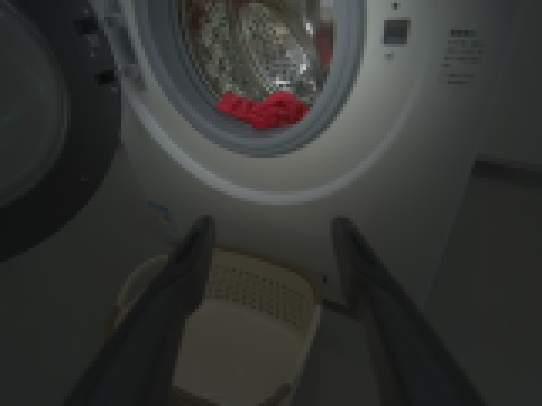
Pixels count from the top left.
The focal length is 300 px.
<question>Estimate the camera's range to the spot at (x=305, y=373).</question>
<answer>That's 45.6 centimetres.</answer>
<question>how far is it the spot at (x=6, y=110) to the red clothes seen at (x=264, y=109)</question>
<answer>Approximately 33.1 centimetres.</answer>
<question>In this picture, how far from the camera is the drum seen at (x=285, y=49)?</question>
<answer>I'd estimate 68.0 centimetres.</answer>
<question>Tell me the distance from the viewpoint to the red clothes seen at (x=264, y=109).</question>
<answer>Roughly 45.8 centimetres.</answer>
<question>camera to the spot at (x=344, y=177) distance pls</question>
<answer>It's roughly 37.3 centimetres from the lens.</answer>
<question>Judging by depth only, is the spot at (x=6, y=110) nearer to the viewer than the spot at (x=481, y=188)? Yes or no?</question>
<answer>yes</answer>
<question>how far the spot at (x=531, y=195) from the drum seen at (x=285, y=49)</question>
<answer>The distance is about 71.3 centimetres.</answer>
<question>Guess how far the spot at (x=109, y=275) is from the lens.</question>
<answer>It's 64.6 centimetres away.</answer>
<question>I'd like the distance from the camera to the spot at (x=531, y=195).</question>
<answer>75.0 centimetres from the camera.</answer>
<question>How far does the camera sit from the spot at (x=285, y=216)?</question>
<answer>Around 44.8 centimetres.</answer>
